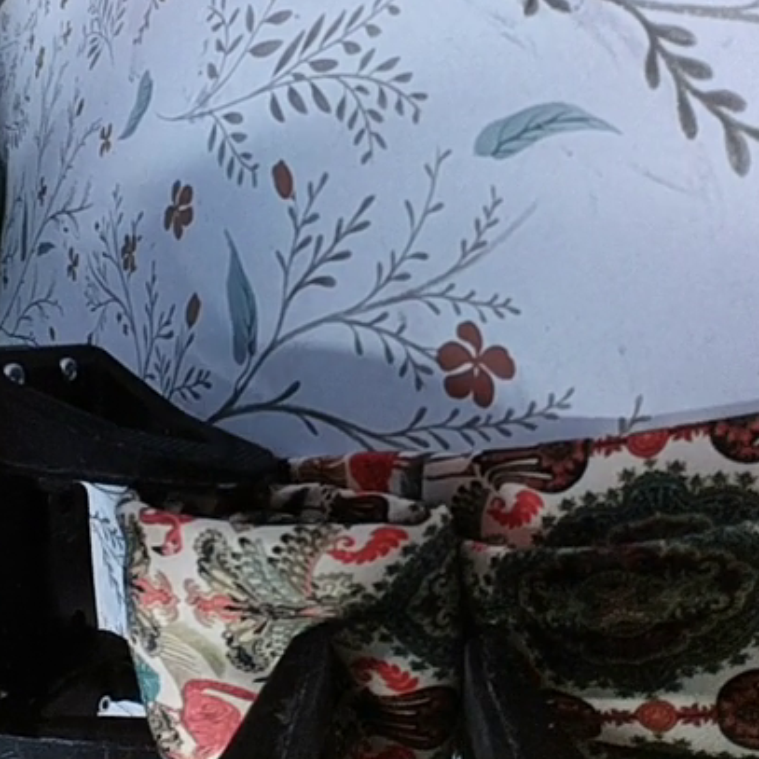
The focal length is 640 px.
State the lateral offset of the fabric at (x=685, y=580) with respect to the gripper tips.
0.035 m to the right

